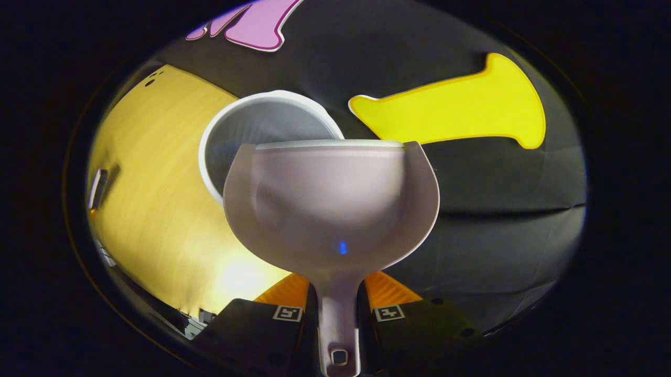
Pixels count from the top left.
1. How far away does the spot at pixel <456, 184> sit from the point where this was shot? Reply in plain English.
The range from the camera to the spot at pixel <456, 184> is 28.4 centimetres.
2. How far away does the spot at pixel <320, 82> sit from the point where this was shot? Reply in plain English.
The range from the camera to the spot at pixel <320, 82> is 20.7 centimetres.
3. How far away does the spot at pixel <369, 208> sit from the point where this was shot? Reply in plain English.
The range from the camera to the spot at pixel <369, 208> is 17.1 centimetres.
